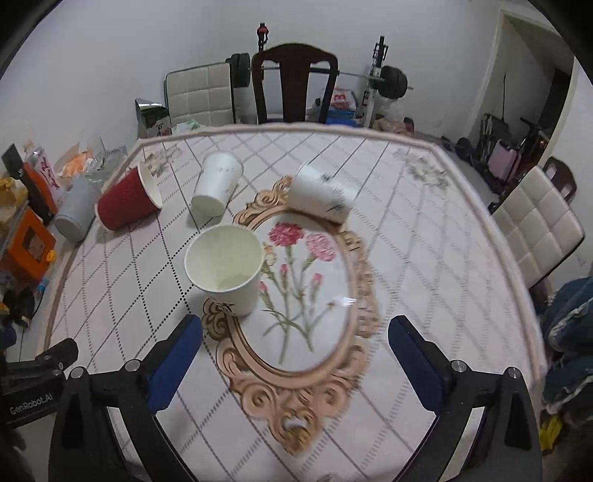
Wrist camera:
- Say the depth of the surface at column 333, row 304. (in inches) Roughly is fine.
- About 11 in.
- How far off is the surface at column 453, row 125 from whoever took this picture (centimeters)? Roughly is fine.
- 204 cm from the camera.
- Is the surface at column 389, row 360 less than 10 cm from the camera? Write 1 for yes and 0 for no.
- 0
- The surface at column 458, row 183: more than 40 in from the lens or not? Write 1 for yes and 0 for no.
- 0
